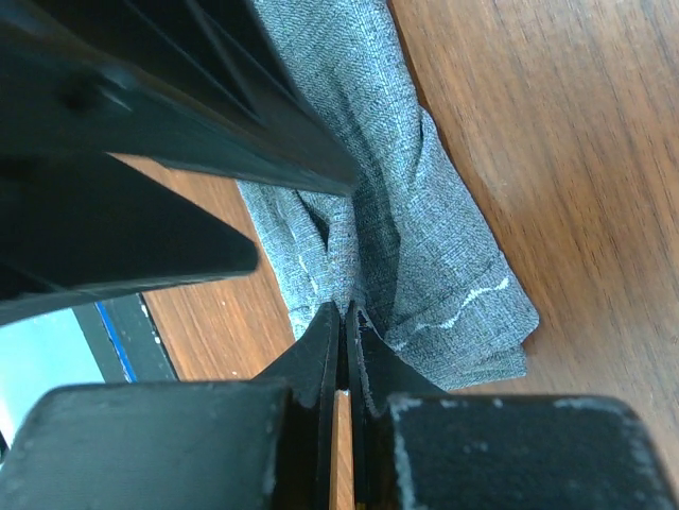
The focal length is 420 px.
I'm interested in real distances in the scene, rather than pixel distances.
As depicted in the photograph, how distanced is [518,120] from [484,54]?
2.4cm

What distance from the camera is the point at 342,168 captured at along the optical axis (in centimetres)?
11.5

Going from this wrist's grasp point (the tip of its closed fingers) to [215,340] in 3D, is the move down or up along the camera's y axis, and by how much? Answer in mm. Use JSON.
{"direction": "down", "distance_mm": 33}

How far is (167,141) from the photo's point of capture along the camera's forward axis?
0.245ft

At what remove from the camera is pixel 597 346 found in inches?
5.61

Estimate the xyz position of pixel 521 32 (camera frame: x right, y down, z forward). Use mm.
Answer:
(54, -71, 128)

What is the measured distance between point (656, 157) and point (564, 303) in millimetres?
53

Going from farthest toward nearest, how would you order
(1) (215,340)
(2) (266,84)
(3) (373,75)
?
(1) (215,340) → (3) (373,75) → (2) (266,84)

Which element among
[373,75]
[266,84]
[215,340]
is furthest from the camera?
[215,340]

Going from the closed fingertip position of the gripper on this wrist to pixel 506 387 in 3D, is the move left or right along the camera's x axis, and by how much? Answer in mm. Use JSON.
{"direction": "right", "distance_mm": 65}

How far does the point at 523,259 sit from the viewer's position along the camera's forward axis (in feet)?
0.48

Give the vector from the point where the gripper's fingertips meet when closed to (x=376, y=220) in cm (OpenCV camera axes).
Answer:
(1.2, -3.3, 0.7)

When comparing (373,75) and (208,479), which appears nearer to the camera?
(208,479)

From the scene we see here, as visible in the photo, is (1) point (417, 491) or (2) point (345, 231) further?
(2) point (345, 231)

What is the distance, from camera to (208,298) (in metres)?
0.26

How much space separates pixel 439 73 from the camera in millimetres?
145

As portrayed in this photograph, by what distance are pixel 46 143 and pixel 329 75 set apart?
113mm

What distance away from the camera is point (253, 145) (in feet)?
0.29

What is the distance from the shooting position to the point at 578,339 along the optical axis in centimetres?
14.5

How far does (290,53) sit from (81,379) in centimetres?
39.6

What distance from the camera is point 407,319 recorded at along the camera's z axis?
0.494 ft

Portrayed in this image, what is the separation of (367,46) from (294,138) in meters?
0.06

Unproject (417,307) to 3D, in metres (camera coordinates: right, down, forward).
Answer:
(0.025, 0.016, 0.148)

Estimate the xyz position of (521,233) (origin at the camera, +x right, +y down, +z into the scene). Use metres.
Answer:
(0.061, -0.010, 0.146)

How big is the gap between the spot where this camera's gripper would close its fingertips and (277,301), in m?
0.08

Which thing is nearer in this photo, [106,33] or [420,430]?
[420,430]

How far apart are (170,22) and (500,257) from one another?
0.379 feet
